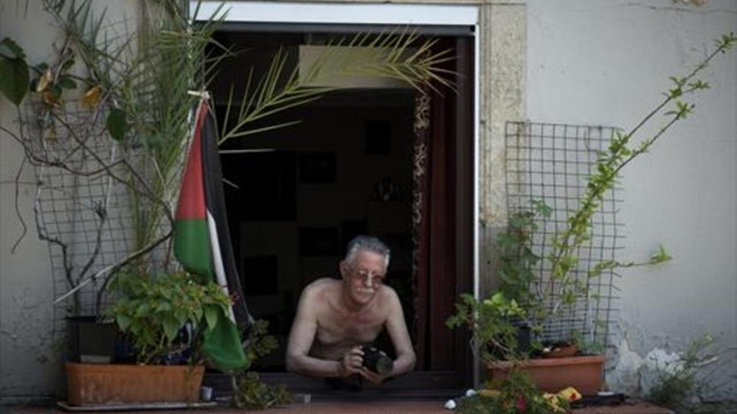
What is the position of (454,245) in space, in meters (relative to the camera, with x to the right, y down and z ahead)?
(0.45, 0.20, 8.10)

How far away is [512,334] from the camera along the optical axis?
24.4ft

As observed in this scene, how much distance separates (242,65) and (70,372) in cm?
244

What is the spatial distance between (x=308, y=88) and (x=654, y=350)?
241 centimetres

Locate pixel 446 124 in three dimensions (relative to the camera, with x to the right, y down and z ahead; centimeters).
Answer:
(42, -44, 814)

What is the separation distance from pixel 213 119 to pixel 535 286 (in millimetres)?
1843

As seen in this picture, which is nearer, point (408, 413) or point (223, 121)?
point (408, 413)

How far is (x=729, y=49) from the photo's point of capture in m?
8.22

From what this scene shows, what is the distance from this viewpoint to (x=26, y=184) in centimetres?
770

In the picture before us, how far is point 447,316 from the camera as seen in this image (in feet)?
26.6

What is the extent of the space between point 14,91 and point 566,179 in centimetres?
286

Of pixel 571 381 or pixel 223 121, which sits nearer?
pixel 571 381

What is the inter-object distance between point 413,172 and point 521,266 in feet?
3.19

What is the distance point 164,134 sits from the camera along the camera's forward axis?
7.45m

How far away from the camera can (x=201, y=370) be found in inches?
292

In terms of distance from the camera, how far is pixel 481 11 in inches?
313

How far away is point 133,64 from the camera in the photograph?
7.62 metres

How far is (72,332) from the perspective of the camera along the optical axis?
746cm

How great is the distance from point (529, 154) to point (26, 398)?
2858mm

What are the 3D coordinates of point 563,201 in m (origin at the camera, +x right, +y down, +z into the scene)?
(1.02, -0.03, 8.04)
